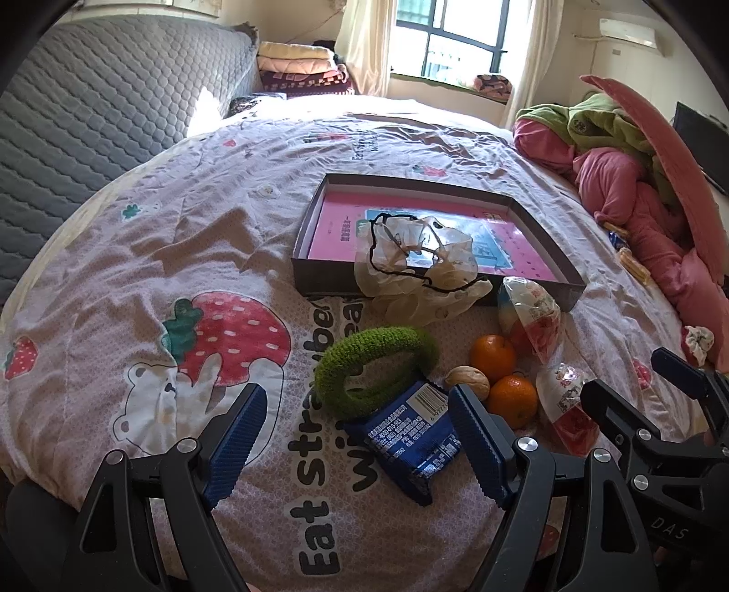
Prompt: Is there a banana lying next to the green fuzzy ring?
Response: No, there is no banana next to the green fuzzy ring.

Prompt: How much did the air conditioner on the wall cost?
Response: I can't tell from the photo how much the air conditioner cost.

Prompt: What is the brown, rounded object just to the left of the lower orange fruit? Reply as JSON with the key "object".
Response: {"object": "walnut"}

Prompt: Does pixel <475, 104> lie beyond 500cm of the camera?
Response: no

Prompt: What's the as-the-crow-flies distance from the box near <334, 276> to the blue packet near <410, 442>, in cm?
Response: 14.4cm

